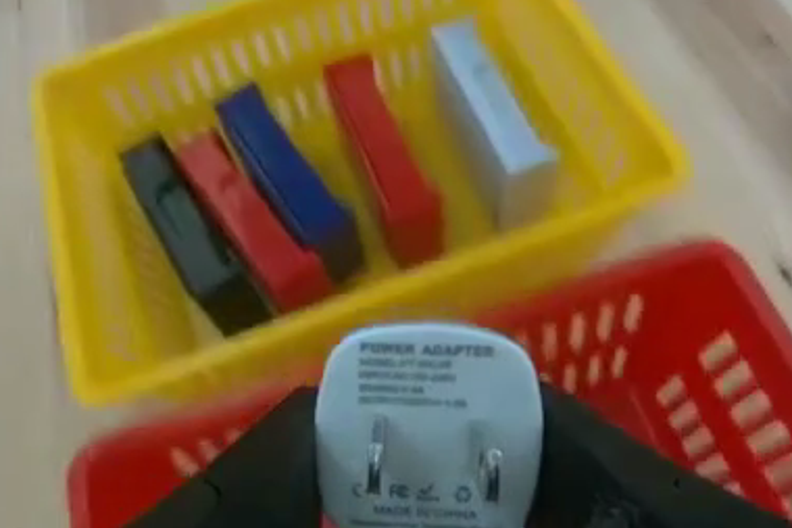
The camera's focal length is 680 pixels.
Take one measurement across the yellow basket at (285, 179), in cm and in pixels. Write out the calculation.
Actual size ≈ 15.2 cm
Edge pixels: (52, 263), (613, 62)
Size in pixels = √((613 - 52)² + (263 - 62)²) = 596 px
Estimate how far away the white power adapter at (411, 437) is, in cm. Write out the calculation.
Actual size ≈ 2.9 cm
Edge pixels: (317, 437), (540, 437)
Size in pixels = 540 - 317 = 223 px
Distance from the camera = focal length · actual size / size in pixels = 680 · 2.9 / 223 = 8.8 cm
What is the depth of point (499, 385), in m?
0.09
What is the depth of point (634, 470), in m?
0.07
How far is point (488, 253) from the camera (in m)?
0.15
